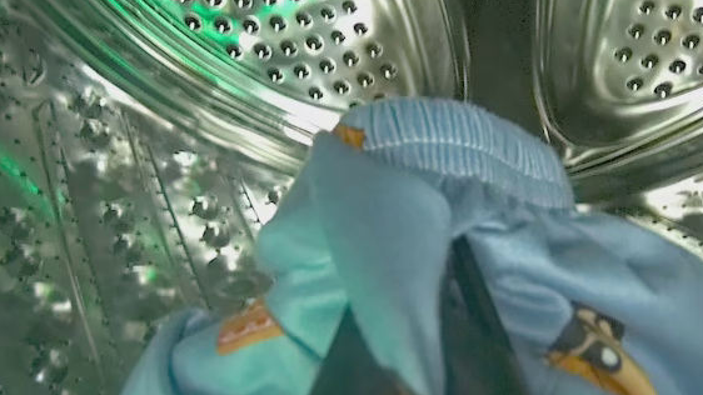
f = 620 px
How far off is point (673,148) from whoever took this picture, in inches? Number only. 14.0
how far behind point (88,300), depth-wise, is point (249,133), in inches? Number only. 4.2
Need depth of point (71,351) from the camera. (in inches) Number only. 11.5
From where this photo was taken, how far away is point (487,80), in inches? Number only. 13.8
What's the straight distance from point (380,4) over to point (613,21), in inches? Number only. 5.2
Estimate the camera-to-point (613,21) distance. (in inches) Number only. 12.5
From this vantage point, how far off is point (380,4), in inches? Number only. 13.6
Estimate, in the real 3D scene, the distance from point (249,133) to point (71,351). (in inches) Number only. 6.8
